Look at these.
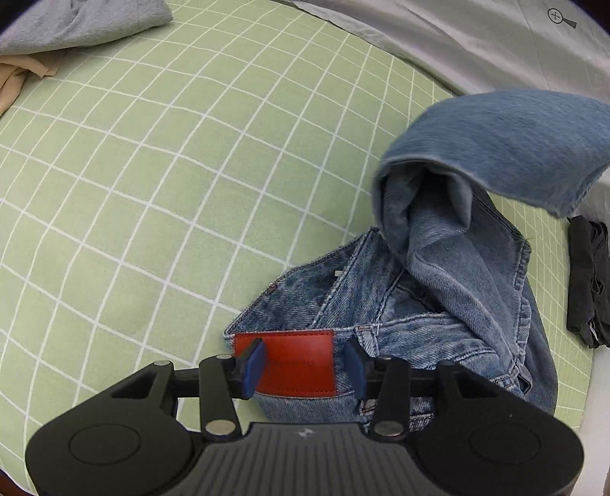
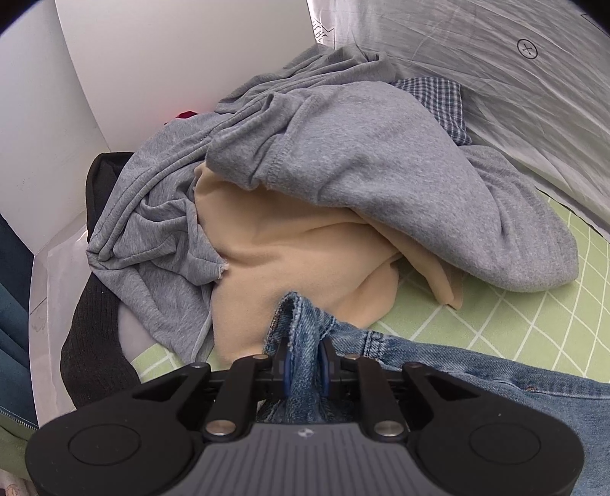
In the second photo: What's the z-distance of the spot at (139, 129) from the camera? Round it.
approx. 31 cm
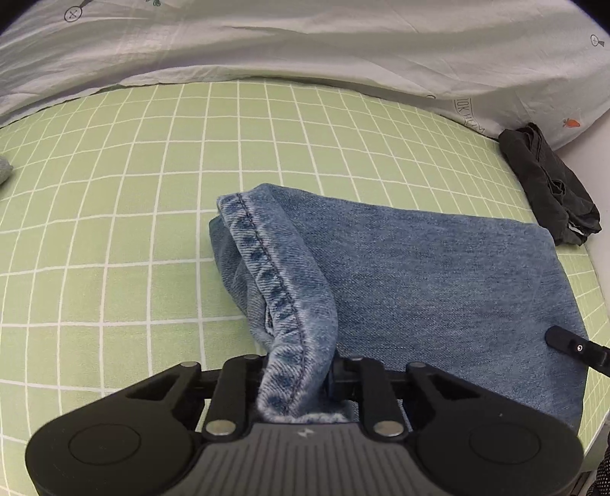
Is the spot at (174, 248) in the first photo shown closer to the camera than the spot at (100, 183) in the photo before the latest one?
yes
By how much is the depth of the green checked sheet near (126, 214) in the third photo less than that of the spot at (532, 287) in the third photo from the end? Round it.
14 cm
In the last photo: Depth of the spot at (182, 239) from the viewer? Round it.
approx. 21 cm
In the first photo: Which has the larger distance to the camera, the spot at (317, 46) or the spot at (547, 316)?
the spot at (547, 316)
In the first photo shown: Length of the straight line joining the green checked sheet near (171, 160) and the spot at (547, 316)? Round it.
approx. 57 cm
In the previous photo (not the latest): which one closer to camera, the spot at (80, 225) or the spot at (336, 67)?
the spot at (336, 67)
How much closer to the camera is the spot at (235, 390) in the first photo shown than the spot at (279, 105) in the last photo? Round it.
23 cm
